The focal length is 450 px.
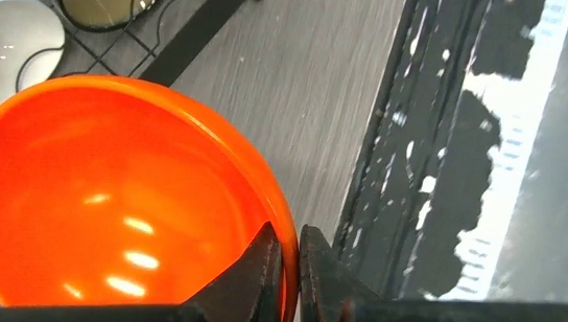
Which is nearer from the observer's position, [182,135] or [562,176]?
[182,135]

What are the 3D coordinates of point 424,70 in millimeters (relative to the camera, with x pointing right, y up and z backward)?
(124, 79, -396)

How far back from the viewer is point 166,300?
0.568 ft

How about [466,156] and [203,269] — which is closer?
[203,269]

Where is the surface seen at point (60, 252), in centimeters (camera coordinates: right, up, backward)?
(-8.4, -3.4, -17.0)

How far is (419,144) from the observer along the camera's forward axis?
0.392m

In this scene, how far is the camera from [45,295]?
0.539 feet

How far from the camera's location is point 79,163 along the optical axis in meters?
0.164

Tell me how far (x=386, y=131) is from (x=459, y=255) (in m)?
0.124

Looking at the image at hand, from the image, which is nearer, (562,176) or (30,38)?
(562,176)

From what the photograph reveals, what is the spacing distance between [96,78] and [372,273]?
1.033 ft

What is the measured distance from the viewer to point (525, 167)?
37.5 cm

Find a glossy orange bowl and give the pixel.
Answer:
(115, 196)

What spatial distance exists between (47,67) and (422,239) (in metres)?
0.380

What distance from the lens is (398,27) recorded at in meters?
0.403

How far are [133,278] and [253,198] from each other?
62 mm

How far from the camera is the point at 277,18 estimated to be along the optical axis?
0.419 meters

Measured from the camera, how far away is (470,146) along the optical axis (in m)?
0.383
